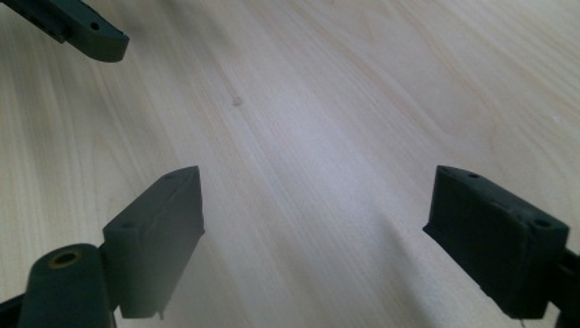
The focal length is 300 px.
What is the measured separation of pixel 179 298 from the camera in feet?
0.425

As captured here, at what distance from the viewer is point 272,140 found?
15.7 cm

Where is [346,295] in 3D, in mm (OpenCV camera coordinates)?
(24, 54, 123)

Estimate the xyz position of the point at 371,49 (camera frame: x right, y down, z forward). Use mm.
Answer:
(49, -68, 174)

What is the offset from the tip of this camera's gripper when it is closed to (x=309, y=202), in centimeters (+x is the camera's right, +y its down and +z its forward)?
(0.1, 1.0, 2.8)

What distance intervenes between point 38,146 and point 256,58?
0.138 m

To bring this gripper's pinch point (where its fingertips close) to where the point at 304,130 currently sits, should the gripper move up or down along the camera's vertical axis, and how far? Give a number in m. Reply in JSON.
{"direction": "up", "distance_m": 0.026}

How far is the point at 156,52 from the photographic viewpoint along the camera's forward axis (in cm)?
19.3

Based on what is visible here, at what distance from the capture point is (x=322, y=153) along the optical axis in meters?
0.150

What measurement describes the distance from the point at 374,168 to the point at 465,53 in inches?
3.54

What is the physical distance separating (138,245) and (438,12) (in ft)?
0.668

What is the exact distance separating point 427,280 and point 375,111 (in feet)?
0.278

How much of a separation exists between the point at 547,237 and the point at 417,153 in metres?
0.086

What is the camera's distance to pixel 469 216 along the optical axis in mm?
79

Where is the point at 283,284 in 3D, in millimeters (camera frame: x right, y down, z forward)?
(-2, 52, 127)

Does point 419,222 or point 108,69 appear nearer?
point 419,222

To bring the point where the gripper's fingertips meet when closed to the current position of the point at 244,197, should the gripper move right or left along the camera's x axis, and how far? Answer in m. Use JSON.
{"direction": "left", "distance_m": 0.031}

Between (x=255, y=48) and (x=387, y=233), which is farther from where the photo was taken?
(x=255, y=48)

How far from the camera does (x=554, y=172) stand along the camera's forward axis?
0.134 m

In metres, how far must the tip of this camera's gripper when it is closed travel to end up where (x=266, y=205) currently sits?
0.038

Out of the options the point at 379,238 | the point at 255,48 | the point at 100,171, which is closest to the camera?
the point at 379,238

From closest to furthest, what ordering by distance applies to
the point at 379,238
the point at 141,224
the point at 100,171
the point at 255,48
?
the point at 141,224, the point at 379,238, the point at 100,171, the point at 255,48

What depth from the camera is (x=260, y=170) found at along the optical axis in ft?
0.493

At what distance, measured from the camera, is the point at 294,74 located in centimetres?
17.3

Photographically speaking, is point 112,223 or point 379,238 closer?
point 112,223

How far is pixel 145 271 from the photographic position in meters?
0.064

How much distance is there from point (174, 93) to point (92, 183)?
6.7cm
